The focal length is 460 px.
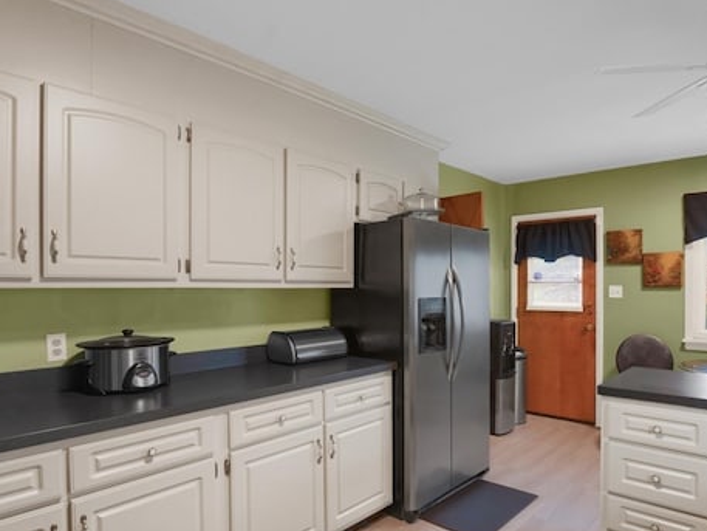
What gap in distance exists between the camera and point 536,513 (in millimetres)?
2613

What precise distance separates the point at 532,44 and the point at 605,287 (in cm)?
291

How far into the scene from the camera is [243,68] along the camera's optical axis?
98.0 inches

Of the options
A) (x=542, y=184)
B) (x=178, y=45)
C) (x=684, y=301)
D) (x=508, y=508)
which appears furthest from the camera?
(x=542, y=184)

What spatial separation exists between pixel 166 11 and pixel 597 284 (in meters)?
4.05

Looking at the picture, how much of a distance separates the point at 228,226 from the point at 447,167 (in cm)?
252

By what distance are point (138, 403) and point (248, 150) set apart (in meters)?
1.33

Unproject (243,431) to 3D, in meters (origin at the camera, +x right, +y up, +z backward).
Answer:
(-0.47, -0.72, -1.99)

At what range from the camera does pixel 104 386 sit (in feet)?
6.33

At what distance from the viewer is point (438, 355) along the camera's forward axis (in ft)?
9.11

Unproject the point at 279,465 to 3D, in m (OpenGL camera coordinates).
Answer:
(-0.33, -0.93, -2.10)

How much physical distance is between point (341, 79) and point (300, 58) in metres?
0.30

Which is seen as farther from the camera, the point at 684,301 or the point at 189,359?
the point at 684,301

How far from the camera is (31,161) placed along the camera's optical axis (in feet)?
5.98

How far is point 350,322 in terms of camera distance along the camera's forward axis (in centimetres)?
294

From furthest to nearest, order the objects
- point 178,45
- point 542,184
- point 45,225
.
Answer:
point 542,184, point 178,45, point 45,225

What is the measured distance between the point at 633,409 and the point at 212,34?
99.8 inches

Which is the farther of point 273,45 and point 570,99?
point 570,99

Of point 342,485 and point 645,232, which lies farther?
point 645,232

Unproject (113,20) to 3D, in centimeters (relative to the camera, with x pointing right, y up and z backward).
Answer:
(-98, 100, -208)

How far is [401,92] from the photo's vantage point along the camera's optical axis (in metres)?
2.80

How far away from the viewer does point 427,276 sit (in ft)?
8.92

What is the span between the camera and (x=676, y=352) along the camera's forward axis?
149 inches
